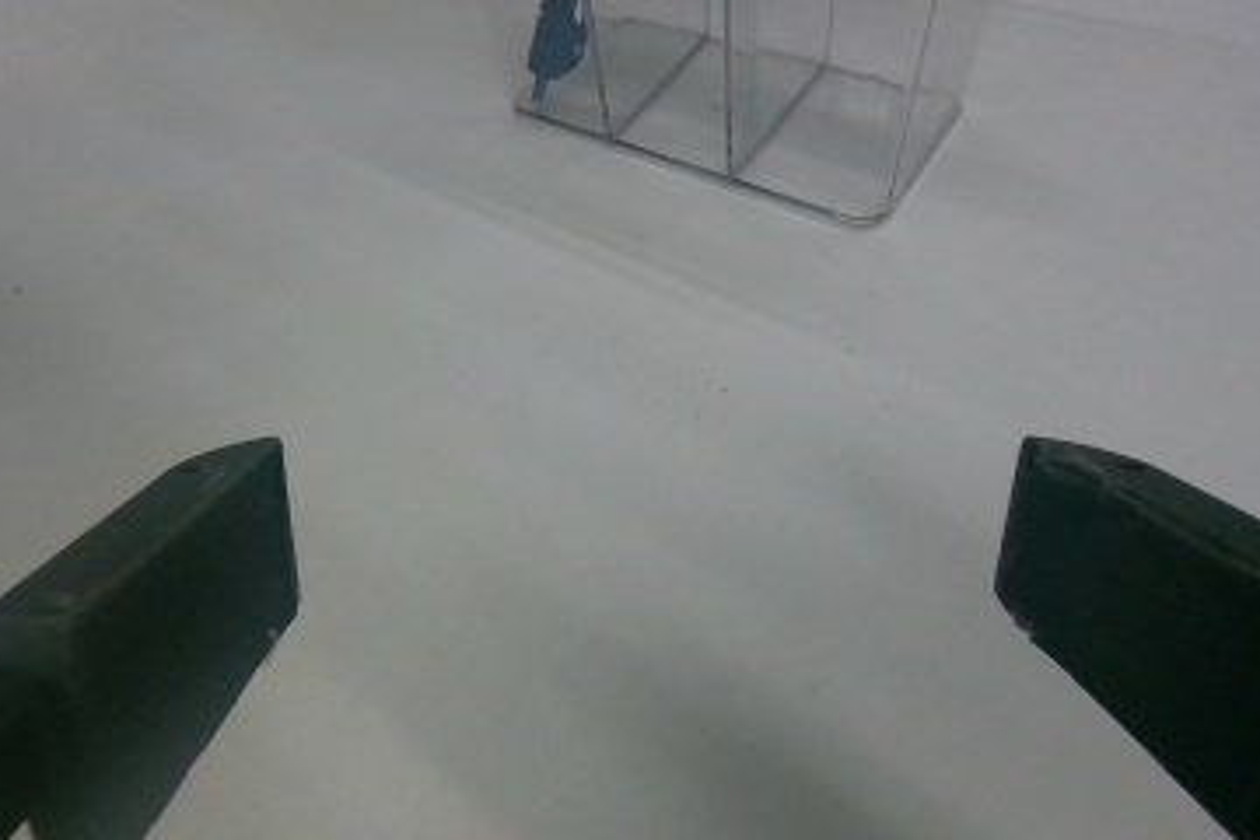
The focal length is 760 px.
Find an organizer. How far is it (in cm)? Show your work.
Position in the image: (789, 96)
Edges: (526, 113), (957, 113)
Apparent span = 957 - 526 = 431 px
Actual span ≈ 12.7 cm
Distance from the camera = focal length × actual span / apparent span = 760 × 12.7 / 431 = 22.4 cm
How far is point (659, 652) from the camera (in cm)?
14.9
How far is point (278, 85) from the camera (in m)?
0.28
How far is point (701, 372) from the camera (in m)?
0.18
